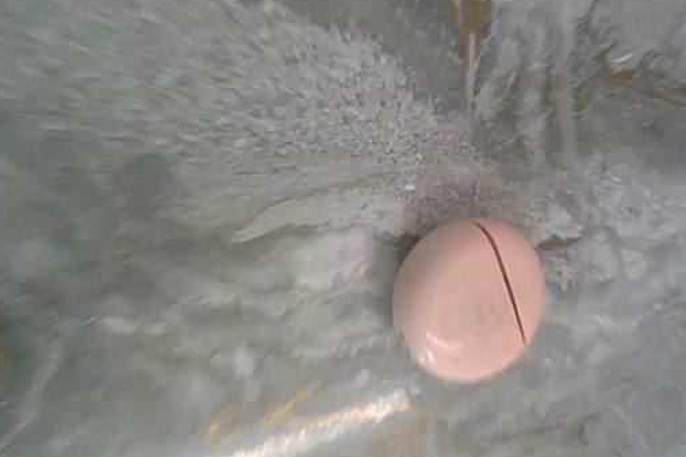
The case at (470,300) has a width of 48 millimetres.
